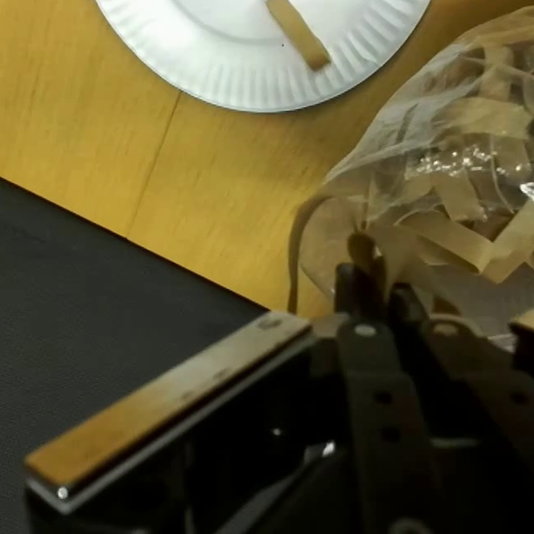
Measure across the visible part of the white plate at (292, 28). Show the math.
True span ~ 19.9 cm
Endpoints: (114, 28), (414, 28)
Span in the image = 414 - 114 = 300 px
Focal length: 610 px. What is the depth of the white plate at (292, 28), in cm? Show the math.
Depth = focal length * true span / span in the image = 610 * 19.9 / 300 = 40.5 cm
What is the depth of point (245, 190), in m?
0.489
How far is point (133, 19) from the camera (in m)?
0.412
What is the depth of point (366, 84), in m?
0.411
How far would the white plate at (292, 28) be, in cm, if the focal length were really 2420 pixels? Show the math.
Depth = focal length * true span / span in the image = 2420 * 19.9 / 300 = 160.5 cm
